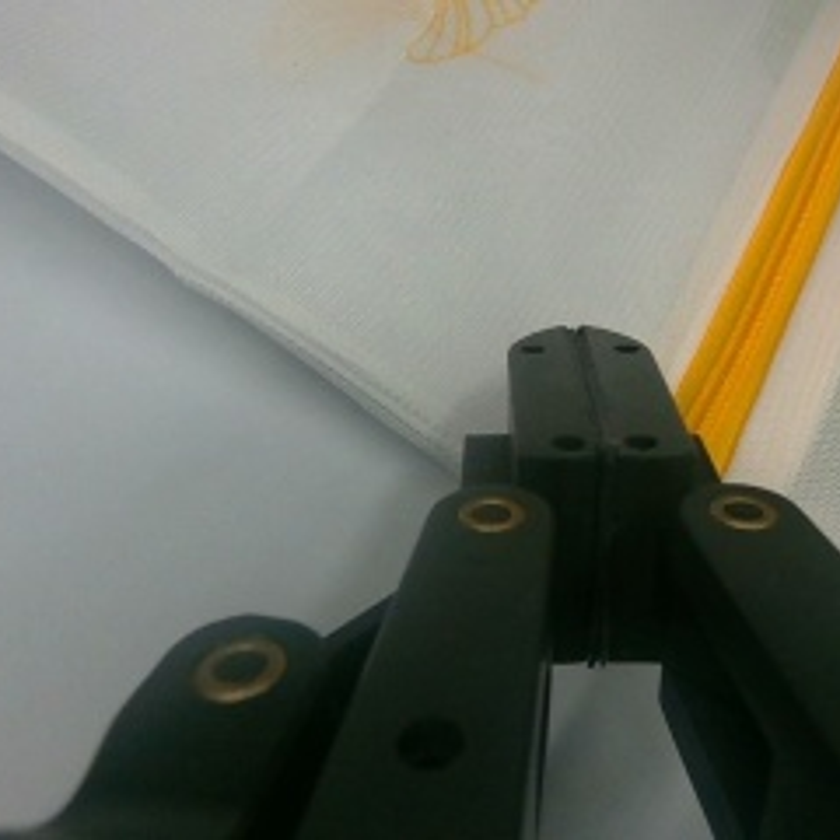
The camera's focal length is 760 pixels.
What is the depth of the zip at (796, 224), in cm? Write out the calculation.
Real size ≈ 1.1 cm
Opposite edges: (764, 210), (825, 236)
Apparent size = √((825 − 764)² + (236 − 210)²) = 66 px
Distance = focal length × real size ÷ apparent size = 760 × 1.1 ÷ 66 = 12.7 cm
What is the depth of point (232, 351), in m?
0.114
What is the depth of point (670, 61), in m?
0.148
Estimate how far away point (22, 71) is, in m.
0.135
